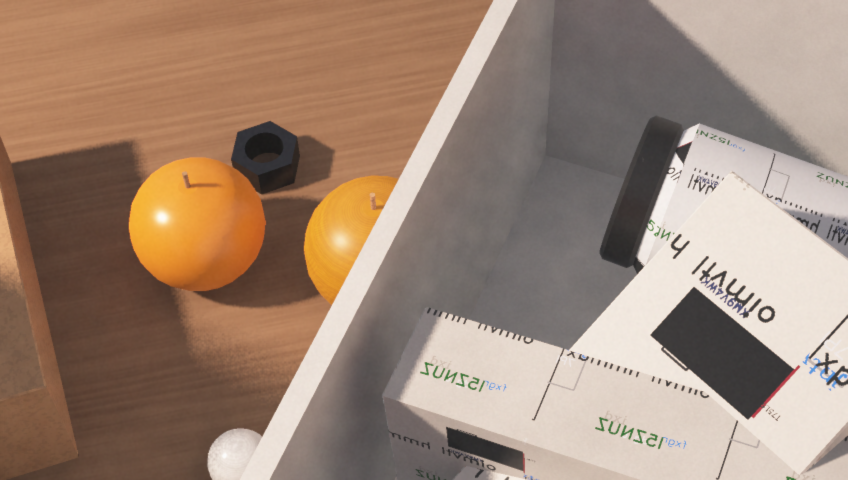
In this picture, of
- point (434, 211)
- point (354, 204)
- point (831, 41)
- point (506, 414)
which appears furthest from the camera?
point (354, 204)

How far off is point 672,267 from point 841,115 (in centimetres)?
17.7

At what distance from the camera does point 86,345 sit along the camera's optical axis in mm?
739

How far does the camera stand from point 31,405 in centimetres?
65.6

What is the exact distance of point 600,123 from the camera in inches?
29.89

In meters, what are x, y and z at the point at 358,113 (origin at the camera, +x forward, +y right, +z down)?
(0.821, -0.036, -0.069)

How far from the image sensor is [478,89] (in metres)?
0.616

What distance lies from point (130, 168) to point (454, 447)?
0.321 meters

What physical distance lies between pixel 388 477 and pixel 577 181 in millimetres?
201

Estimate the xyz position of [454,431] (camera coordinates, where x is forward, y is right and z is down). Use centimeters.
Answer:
(54.5, 1.1, 7.0)

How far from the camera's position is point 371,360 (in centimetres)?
58.5

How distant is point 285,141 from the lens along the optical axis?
789 mm

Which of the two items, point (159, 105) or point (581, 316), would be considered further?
point (159, 105)

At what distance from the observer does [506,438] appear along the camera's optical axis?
0.533m

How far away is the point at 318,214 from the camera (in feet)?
2.343

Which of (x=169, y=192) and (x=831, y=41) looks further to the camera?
(x=169, y=192)

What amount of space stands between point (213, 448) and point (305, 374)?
16.3 cm

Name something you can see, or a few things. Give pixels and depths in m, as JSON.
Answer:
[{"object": "ball", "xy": [232, 453], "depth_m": 0.669}]
